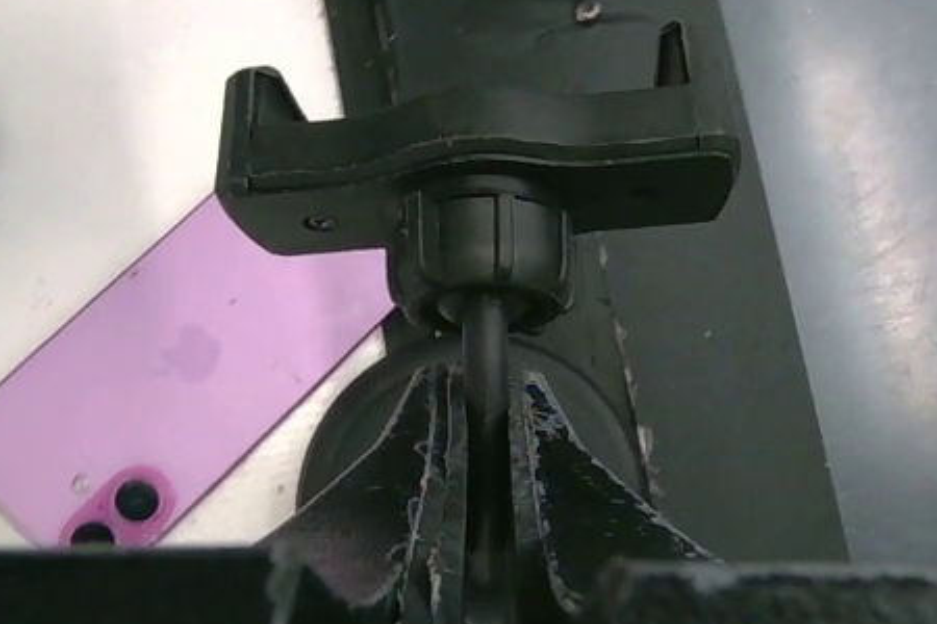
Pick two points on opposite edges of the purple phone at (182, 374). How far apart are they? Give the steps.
True size ~ 7.1 cm
Endpoints: (103, 291), (252, 448)
Size in pixels = sqrt((252 - 103)**2 + (448 - 291)**2) = 216 px
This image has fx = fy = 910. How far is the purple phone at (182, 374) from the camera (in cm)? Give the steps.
Distance from the camera = focal length * true size / size in pixels = 910 * 7.1 / 216 = 29.9 cm
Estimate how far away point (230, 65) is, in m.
0.315
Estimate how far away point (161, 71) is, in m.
0.311
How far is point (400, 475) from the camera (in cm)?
9.7
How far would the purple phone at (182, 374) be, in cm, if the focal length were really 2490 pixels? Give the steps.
Distance from the camera = focal length * true size / size in pixels = 2490 * 7.1 / 216 = 81.8 cm
